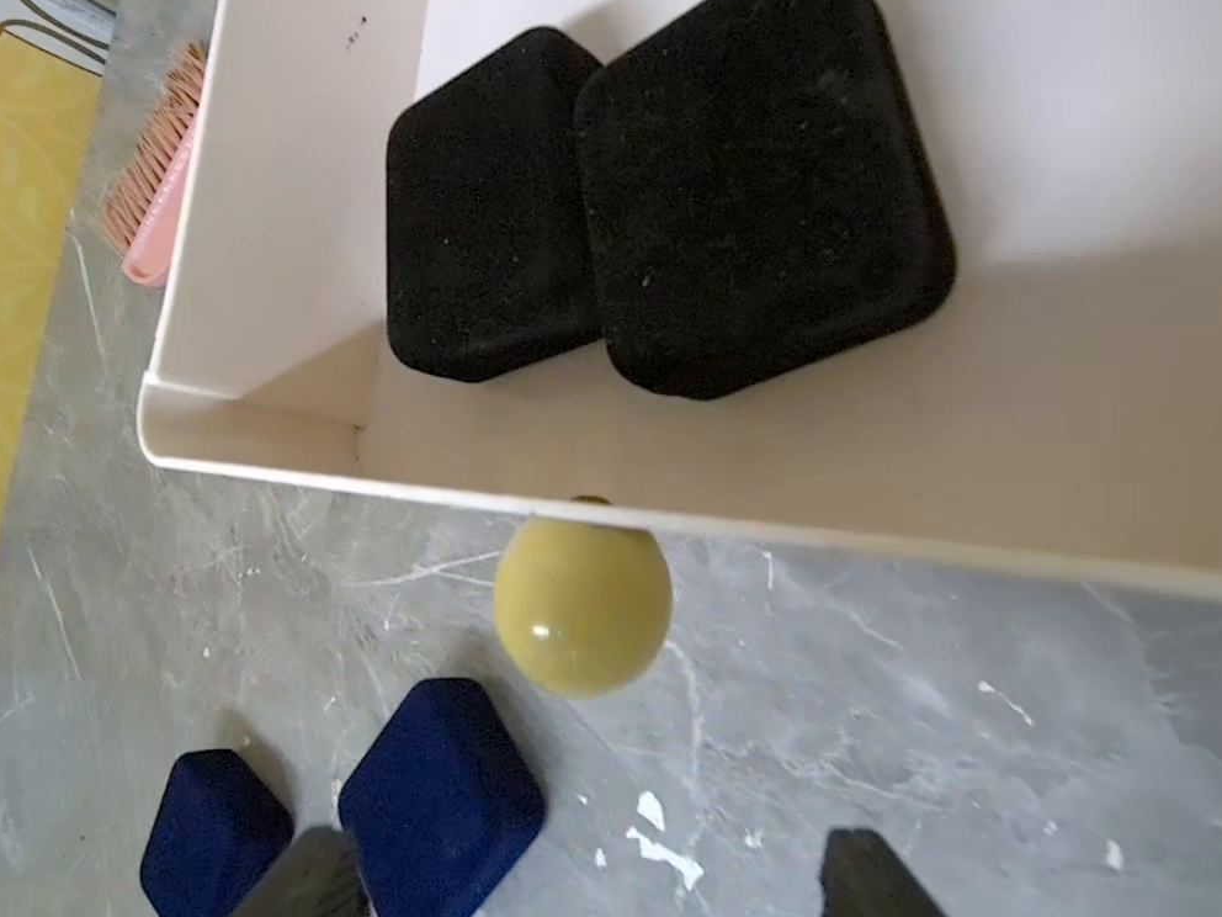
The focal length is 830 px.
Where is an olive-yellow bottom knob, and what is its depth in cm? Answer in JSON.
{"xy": [585, 582], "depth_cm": 13.4}
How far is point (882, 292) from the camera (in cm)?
12.1
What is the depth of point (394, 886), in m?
0.243
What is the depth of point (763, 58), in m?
0.135
